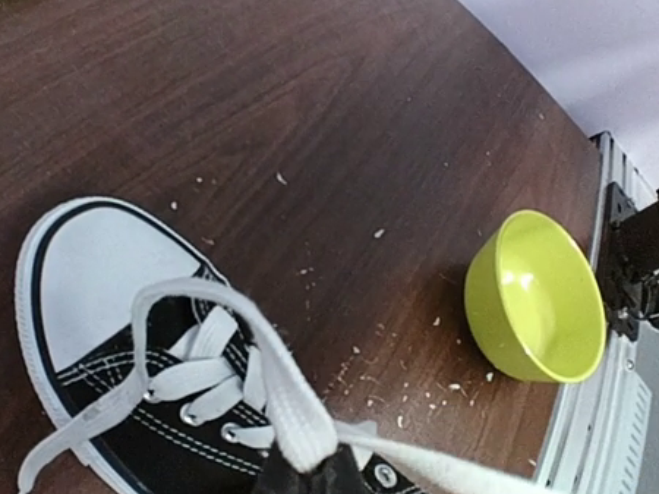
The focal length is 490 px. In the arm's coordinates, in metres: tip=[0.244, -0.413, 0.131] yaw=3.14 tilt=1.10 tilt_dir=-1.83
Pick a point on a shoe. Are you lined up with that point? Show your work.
Shoe: pixel (183, 453)
Going straight down, the gripper lands at: (200, 462)
Error right in the picture ≈ -0.006 m
Error up in the picture ≈ 0.003 m
Picture right, in the arm's axes = (cos(yaw), sin(yaw)) = (cos(3.14), sin(3.14)) = (-1.000, 0.002)
Picture up, in the arm's axes = (-sin(yaw), cos(yaw)) = (-0.002, -1.000)
Move = error right · picture right + error up · picture up = -0.006 · (-1.000, 0.002) + 0.003 · (-0.002, -1.000) = (0.006, -0.003) m
New position = tip + move = (0.244, -0.413) + (0.006, -0.003) = (0.250, -0.416) m
Distance to move = √(0.006² + (-0.003)²) = 0.007 m
Lined up (within 0.02 m)? 0.007 < 0.02, so yes
